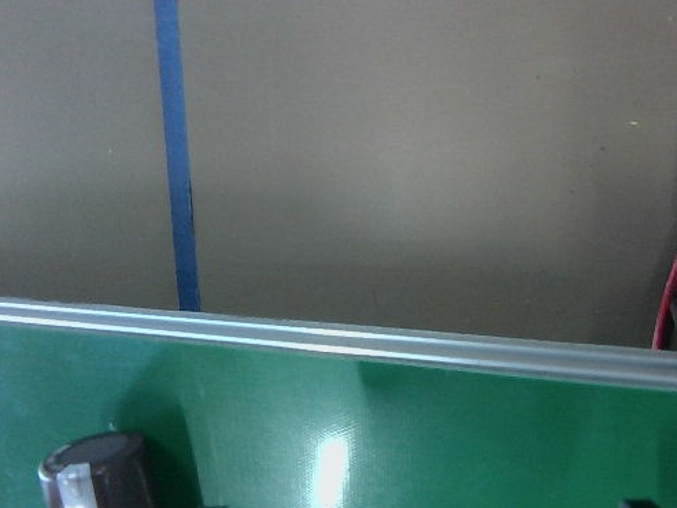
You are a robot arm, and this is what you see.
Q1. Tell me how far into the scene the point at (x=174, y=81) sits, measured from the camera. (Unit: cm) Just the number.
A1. 25.5

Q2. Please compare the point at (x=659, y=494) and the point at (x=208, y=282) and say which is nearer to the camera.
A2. point at (x=659, y=494)

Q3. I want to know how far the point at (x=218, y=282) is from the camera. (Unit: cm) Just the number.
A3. 26.4

